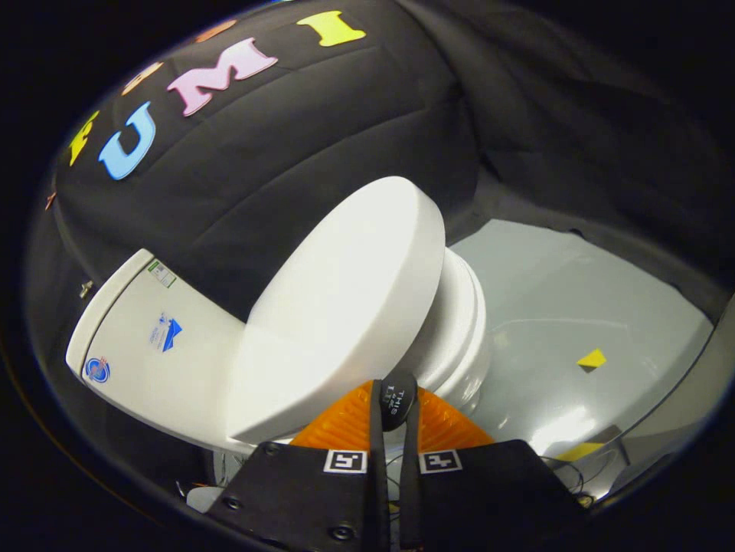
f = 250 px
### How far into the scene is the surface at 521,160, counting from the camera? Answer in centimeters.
approx. 60.0 centimeters

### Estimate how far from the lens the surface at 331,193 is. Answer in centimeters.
approx. 69.2 centimeters

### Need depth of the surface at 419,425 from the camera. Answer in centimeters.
approx. 8.8 centimeters

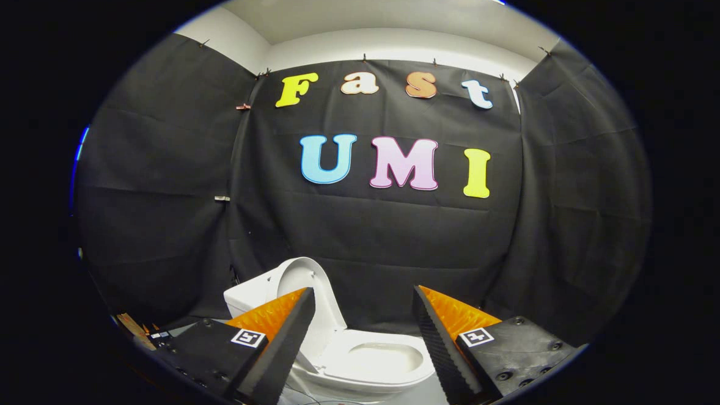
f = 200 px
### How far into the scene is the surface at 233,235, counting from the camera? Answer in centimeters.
approx. 101.7 centimeters

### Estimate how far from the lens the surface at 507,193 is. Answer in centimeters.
approx. 85.8 centimeters

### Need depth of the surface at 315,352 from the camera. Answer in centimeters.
approx. 38.9 centimeters

